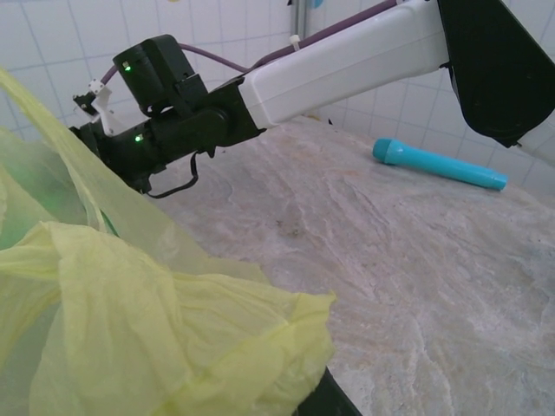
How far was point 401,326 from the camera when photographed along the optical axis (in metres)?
0.358

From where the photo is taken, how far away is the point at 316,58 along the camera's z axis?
11.43 inches

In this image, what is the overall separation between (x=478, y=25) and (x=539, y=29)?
1.587 ft

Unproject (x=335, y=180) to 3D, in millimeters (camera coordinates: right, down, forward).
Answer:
(105, -52, 608)

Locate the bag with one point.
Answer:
[156,338]

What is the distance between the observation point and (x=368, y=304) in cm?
38.2

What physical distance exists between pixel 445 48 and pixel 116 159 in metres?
0.343

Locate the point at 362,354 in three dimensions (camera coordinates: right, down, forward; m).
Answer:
(0.084, 0.142, 0.330)

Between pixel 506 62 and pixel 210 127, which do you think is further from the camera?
pixel 210 127

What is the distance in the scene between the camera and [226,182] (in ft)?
1.977

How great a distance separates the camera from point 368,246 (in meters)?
0.463

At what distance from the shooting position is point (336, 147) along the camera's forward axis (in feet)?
2.374

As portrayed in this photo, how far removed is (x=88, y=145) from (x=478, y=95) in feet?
1.222

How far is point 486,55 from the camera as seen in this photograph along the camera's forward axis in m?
0.236

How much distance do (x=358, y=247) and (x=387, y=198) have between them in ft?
0.470

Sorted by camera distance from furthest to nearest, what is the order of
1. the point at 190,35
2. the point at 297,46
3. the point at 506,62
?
the point at 190,35 > the point at 297,46 > the point at 506,62

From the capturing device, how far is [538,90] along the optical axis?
23.8cm

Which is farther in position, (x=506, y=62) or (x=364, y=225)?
(x=364, y=225)
